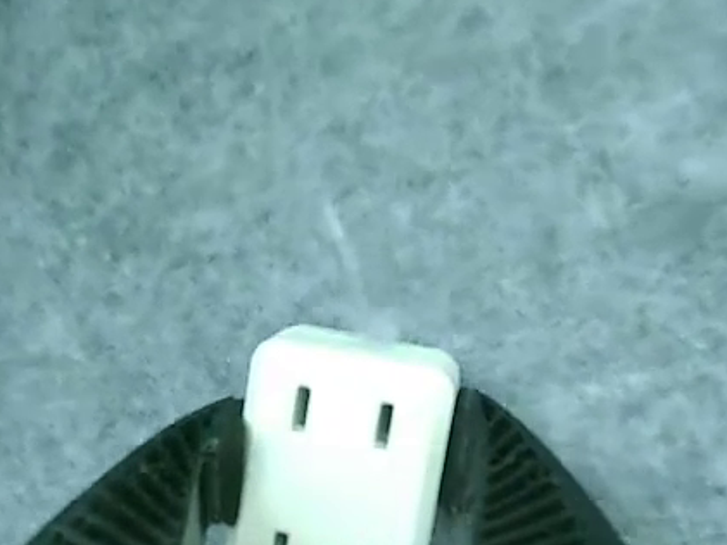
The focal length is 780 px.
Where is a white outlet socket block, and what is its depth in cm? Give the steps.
Position in the image: (349, 413)
Edges: (242, 498), (430, 532)
Span in the image = sqrt((430 - 242)^2 + (532 - 498)^2) = 191 px
Real span: about 2.8 cm
Distance from the camera = focal length * real span / span in the image = 780 * 2.8 / 191 = 11.4 cm
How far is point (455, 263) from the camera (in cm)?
11.4
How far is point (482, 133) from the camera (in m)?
0.110
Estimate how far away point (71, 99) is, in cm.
12.8
